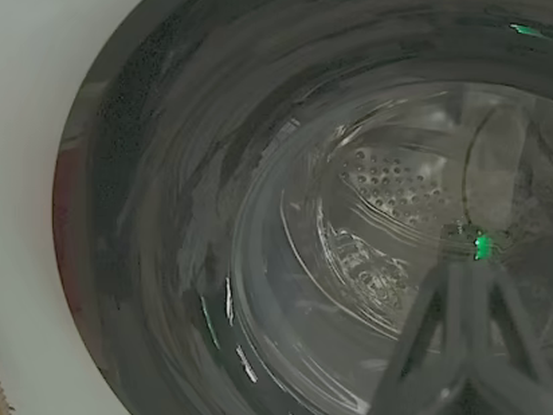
Along the camera's viewing axis, point <211, 70> is 391 millimeters out.
As the crow flies, point <188, 190> to point <211, 70> is 87 millimeters.
The z-distance from the camera to point <180, 241> is 468 millimeters.
The straight-line distance between point <353, 200> and point <58, 3> is 210 millimeters.
